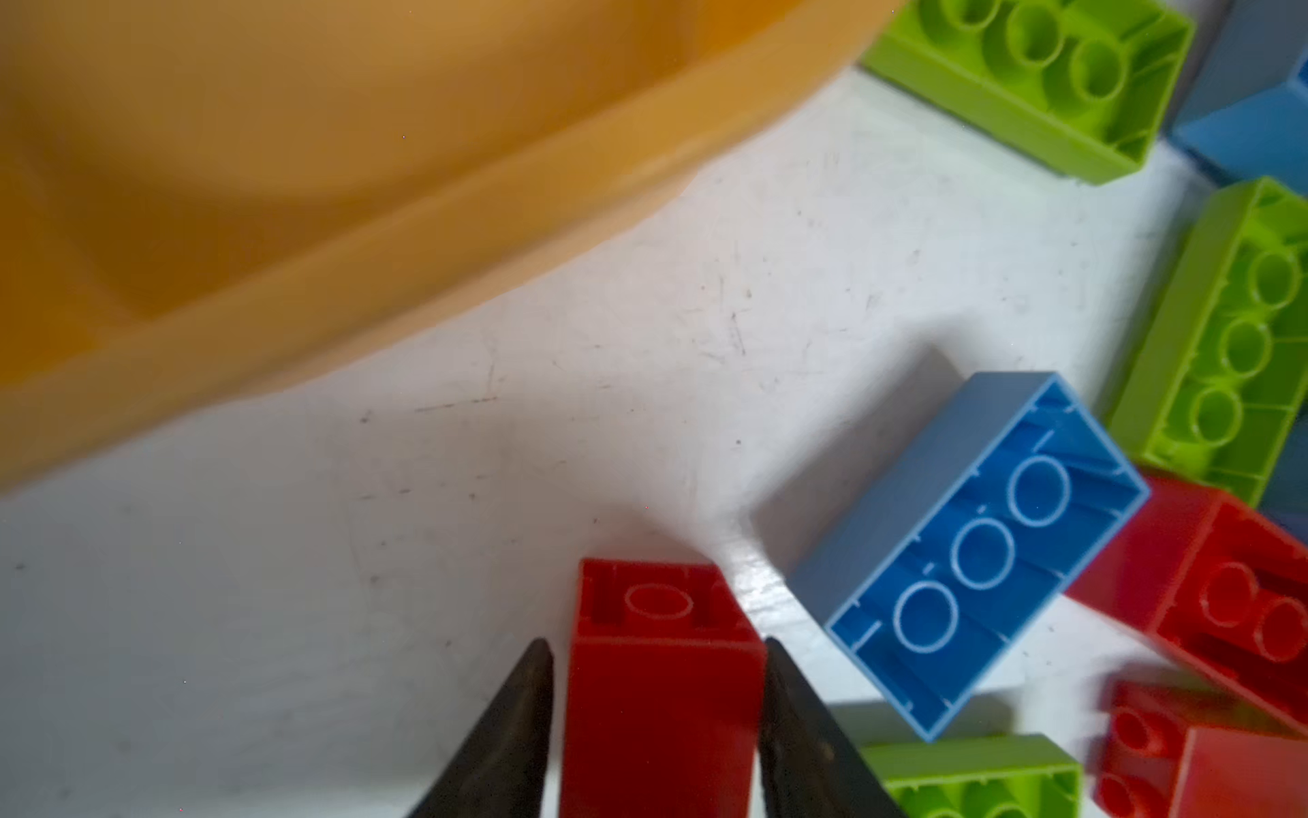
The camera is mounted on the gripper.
(1) length the blue lego at (1010, 489) please
(A) 6.6 centimetres
(B) 3.0 centimetres
Solution: A
(2) In three-dimensional space, how far apart are the blue lego at (1010, 489) and the green brick at (1056, 72)?
(A) 16.2 centimetres
(B) 8.6 centimetres
Solution: B
(3) Guess how far the blue lego at (1010, 489) is from the lens.
(A) 25.0 centimetres
(B) 15.1 centimetres
(C) 9.1 centimetres
Solution: C
(4) Work out how far the green brick at (1056, 72) is from the camera's viewpoint.
(A) 16.8 centimetres
(B) 27.9 centimetres
(C) 10.1 centimetres
Solution: C
